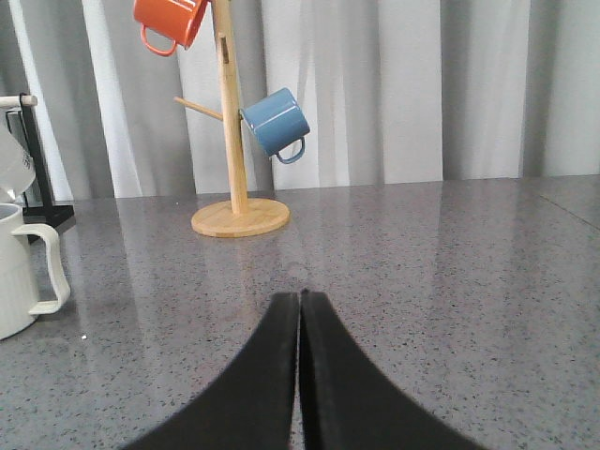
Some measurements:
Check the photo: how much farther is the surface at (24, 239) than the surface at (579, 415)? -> roughly 0.115 m
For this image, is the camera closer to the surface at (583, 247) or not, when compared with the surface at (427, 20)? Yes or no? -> yes
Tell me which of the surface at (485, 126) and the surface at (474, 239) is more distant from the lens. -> the surface at (485, 126)
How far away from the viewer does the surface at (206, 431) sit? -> roughly 0.061 m
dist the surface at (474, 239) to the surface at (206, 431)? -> roughly 0.491 m
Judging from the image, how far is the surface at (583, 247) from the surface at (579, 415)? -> roughly 0.259 m
